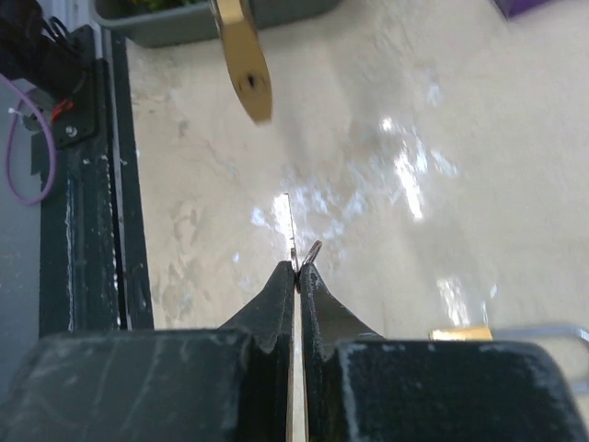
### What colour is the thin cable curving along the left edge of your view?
Purple

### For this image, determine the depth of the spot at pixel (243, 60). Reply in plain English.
The spot at pixel (243, 60) appears at a camera distance of 15.2 centimetres.

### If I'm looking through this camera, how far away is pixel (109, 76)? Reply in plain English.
Relative to the camera, pixel (109, 76) sits at a depth of 51.3 centimetres.

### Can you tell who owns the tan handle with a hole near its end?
No, I can't tell who owns it.

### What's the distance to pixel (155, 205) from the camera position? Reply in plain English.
The distance between the camera and pixel (155, 205) comes out to 42.2 centimetres.

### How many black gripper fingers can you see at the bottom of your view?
Two

